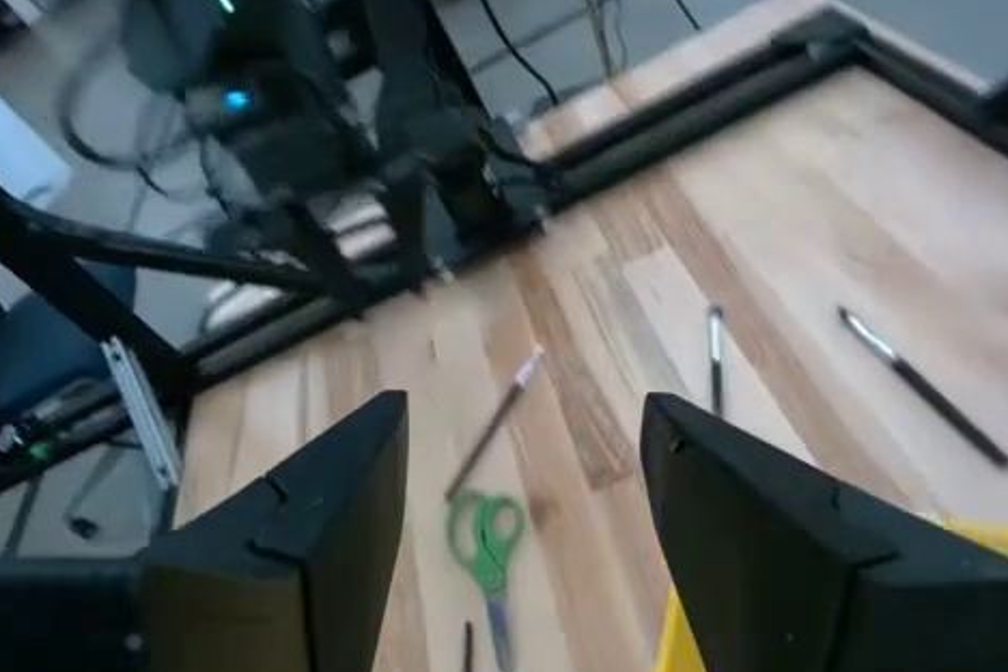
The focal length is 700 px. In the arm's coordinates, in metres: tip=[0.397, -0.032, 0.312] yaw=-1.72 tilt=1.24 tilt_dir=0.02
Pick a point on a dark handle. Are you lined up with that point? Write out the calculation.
Dark handle: at (946, 408)
Spot straight below the gripper: below the image
Error right in the image ≈ 0.143 m
Error up in the image ≈ 0.185 m
Image right, in the arm's axes = (cos(yaw), sin(yaw)) = (cos(-1.72), sin(-1.72)) = (-0.149, -0.989)
Image up, in the arm's axes = (-sin(yaw), cos(yaw)) = (0.989, -0.149)
Move = error right × image right + error up × image up = 0.143 × (-0.149, -0.989) + 0.185 × (0.989, -0.149) = (0.162, -0.169) m
Target = tip + move = (0.397, -0.032) + (0.162, -0.169) = (0.559, -0.201) m
Length of the move = √(0.162² + (-0.169)²) = 0.234 m
Lined up (within 0.02 m)? 0.234 ≥ 0.02, so no
